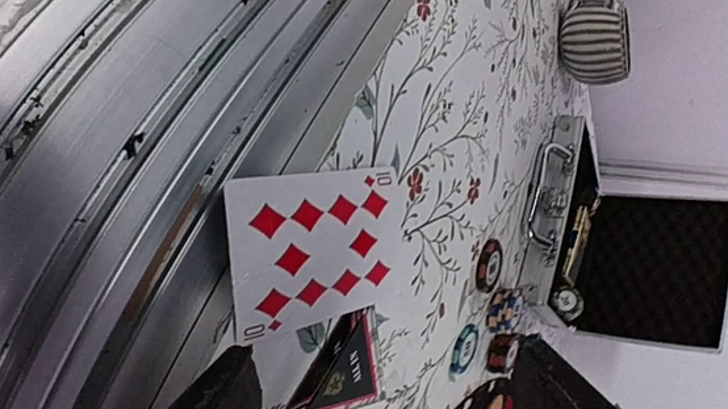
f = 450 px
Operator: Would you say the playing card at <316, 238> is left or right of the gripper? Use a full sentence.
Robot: The playing card at <316, 238> lies to the gripper's left.
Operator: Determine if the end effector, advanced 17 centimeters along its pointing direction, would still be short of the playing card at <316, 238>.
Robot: nope
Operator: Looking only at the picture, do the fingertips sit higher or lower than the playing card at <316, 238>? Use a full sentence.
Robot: In the picture, the fingertips appear lower than the playing card at <316, 238>.
